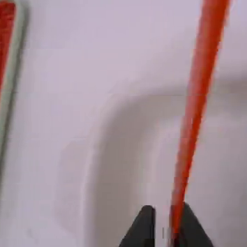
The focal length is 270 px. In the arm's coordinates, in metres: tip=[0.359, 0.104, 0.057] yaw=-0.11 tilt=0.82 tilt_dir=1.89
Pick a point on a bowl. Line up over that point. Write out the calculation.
Bowl: pixel (114, 179)
Spot straight below the gripper: (224, 207)
Offset right in the picture ≈ -0.069 m
Offset up in the picture ≈ 0.018 m
Picture right, in the arm's axes = (cos(yaw), sin(yaw)) = (cos(-0.11), sin(-0.11)) = (0.994, -0.110)
Picture up, in the arm's axes = (-sin(yaw), cos(yaw)) = (0.110, 0.994)
Move = offset right · picture right + offset up · picture up = -0.069 · (0.994, -0.110) + 0.018 · (0.110, 0.994) = (-0.067, 0.025) m
New position = tip + move = (0.359, 0.104) + (-0.067, 0.025) = (0.292, 0.129) m
Length of the move = √((-0.067)² + 0.025²) = 0.072 m
Lined up before the move (within 0.02 m)? 0.072 ≥ 0.02, so no
